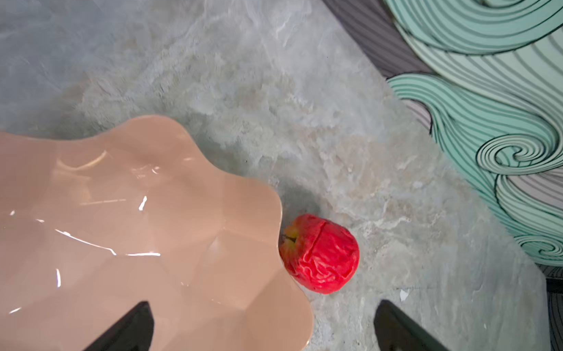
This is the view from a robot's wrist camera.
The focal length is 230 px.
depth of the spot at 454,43 39.9 cm from the camera.
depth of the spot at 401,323 8.1 cm from the camera.
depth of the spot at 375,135 39.8 cm from the camera.
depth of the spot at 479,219 53.8 cm from the camera.
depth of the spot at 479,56 40.0 cm from the camera.
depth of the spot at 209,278 21.0 cm from the camera.
